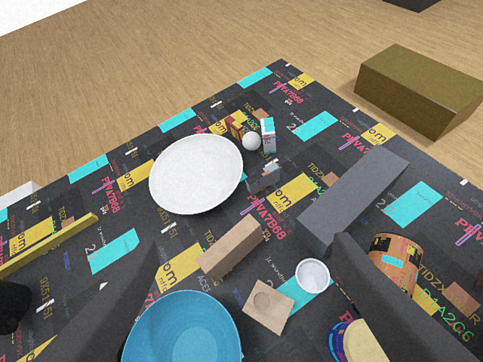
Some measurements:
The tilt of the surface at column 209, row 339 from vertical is 89 degrees.
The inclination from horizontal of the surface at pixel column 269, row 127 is 0 degrees.
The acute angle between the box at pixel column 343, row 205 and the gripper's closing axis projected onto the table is 39 degrees.
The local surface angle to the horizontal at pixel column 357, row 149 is 0 degrees.
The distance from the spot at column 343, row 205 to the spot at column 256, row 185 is 6 inches.
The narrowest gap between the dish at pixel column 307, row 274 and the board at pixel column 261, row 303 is 1 inch.
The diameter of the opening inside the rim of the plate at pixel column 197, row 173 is 8 inches.
